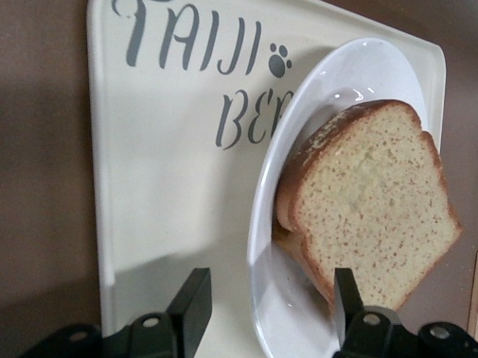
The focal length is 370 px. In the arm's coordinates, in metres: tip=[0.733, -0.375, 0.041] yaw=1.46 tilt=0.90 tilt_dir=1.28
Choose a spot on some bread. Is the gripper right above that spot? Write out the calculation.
Bread: at (362, 205)
Where the gripper would land: (255, 278)
Offset right in the picture ~ 0.064 m
Offset up in the picture ~ 0.021 m
Picture right, in the arm's axes = (cos(yaw), sin(yaw)) = (cos(1.46), sin(1.46)) = (0.111, 0.994)
Picture up, in the arm's axes = (-sin(yaw), cos(yaw)) = (-0.994, 0.111)
Move = offset right * picture right + offset up * picture up = 0.064 * (0.111, 0.994) + 0.021 * (-0.994, 0.111) = (-0.014, 0.066) m
Goal = tip + move = (0.733, -0.375) + (-0.014, 0.066) = (0.719, -0.309) m
Distance to move = sqrt((-0.014)**2 + 0.066**2) = 0.067 m
Lined up (within 0.02 m)? 0.067 >= 0.02, so no
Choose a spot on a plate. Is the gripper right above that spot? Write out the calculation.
Plate: at (366, 70)
Where the gripper would land: (255, 278)
Offset right in the picture ~ 0.123 m
Offset up in the picture ~ 0.092 m
Picture right, in the arm's axes = (cos(yaw), sin(yaw)) = (cos(1.46), sin(1.46)) = (0.111, 0.994)
Picture up, in the arm's axes = (-sin(yaw), cos(yaw)) = (-0.994, 0.111)
Move = offset right * picture right + offset up * picture up = 0.123 * (0.111, 0.994) + 0.092 * (-0.994, 0.111) = (-0.078, 0.132) m
Goal = tip + move = (0.733, -0.375) + (-0.078, 0.132) = (0.655, -0.243) m
Distance to move = sqrt((-0.078)**2 + 0.132**2) = 0.153 m
Lined up (within 0.02 m)? 0.153 >= 0.02, so no
